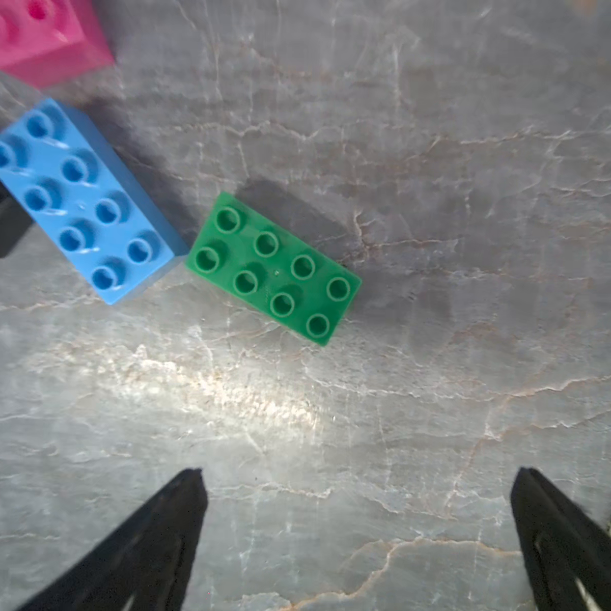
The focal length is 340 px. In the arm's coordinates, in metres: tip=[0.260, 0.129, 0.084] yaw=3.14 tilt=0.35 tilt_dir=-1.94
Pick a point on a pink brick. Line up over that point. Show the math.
Pink brick: pixel (42, 39)
Where the gripper would land: (338, 384)
Gap right in the picture ≈ -0.102 m
Gap up in the picture ≈ 0.127 m
Picture right, in the arm's axes = (cos(yaw), sin(yaw)) = (cos(3.14), sin(3.14)) = (-1.000, 0.002)
Picture up, in the arm's axes = (-sin(yaw), cos(yaw)) = (-0.002, -1.000)
Move = gap right * picture right + gap up * picture up = -0.102 * (-1.000, 0.002) + 0.127 * (-0.002, -1.000) = (0.102, -0.127) m
Goal = tip + move = (0.260, 0.129) + (0.102, -0.127) = (0.362, 0.002) m
Distance to move = sqrt(0.102^2 + (-0.127)^2) = 0.163 m
Already lined up (within 0.02 m)? 0.163 >= 0.02, so no
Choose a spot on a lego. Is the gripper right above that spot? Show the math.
Lego: pixel (62, 170)
Where the gripper would land: (338, 384)
Gap right in the picture ≈ -0.098 m
Gap up in the picture ≈ 0.087 m
Picture right, in the arm's axes = (cos(yaw), sin(yaw)) = (cos(3.14), sin(3.14)) = (-1.000, 0.002)
Picture up, in the arm's axes = (-sin(yaw), cos(yaw)) = (-0.002, -1.000)
Move = gap right * picture right + gap up * picture up = -0.098 * (-1.000, 0.002) + 0.087 * (-0.002, -1.000) = (0.098, -0.087) m
Goal = tip + move = (0.260, 0.129) + (0.098, -0.087) = (0.358, 0.042) m
Distance to move = sqrt(0.098^2 + (-0.087)^2) = 0.131 m
Lined up (within 0.02 m)? 0.131 >= 0.02, so no
